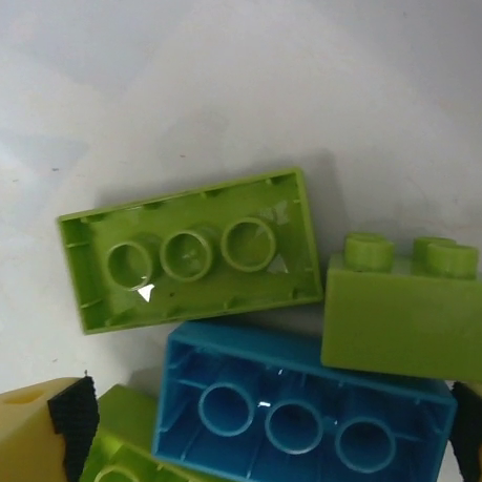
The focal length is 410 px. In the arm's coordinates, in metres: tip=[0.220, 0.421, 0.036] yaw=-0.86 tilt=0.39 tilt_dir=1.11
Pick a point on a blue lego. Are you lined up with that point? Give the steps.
Blue lego: at (253, 412)
Spot straight below the gripper: (272, 399)
Gap right in the image: about -0.004 m
Gap up in the image: about -0.002 m
Image right, in the arm's axes = (cos(yaw), sin(yaw)) = (cos(-0.86), sin(-0.86)) = (0.652, -0.758)
Image up, in the arm's axes = (-sin(yaw), cos(yaw)) = (0.758, 0.652)
Move = gap right * image right + gap up * image up = -0.004 * (0.652, -0.758) + (-0.002) * (0.758, 0.652) = (-0.004, 0.002) m
Target = tip + move = (0.220, 0.421) + (-0.004, 0.002) = (0.216, 0.423) m
Distance to move = sqrt((-0.004)^2 + 0.002^2) = 0.004 m
Lined up (within 0.02 m)? 0.004 < 0.02, so yes
